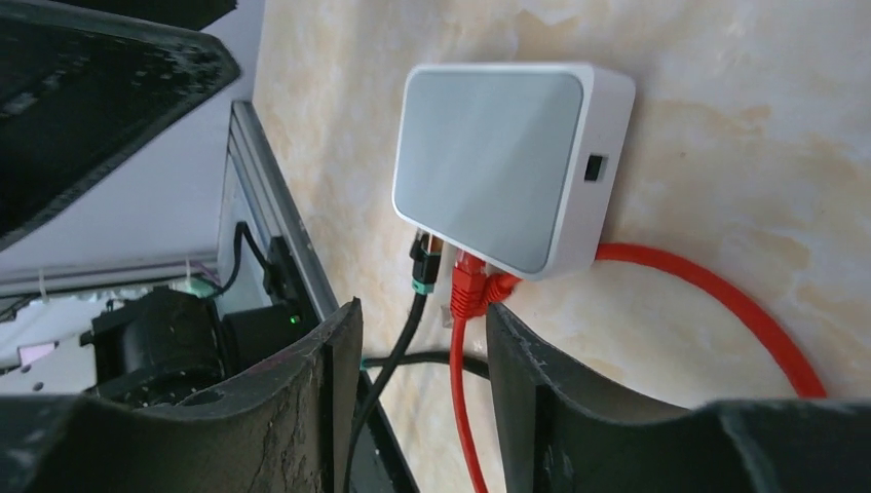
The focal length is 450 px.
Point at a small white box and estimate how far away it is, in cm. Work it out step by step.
Position in the image: (513, 127)
Edge pixels: (480, 257), (526, 63)
Apparent size = √((526 - 480)² + (257 - 63)²) = 199 px
Physical size ≈ 7.0 cm
Depth = focal length × physical size / apparent size = 450 × 7.0 / 199 = 15.8 cm
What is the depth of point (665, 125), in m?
0.135
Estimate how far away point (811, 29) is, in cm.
10.5
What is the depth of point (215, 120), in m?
0.554
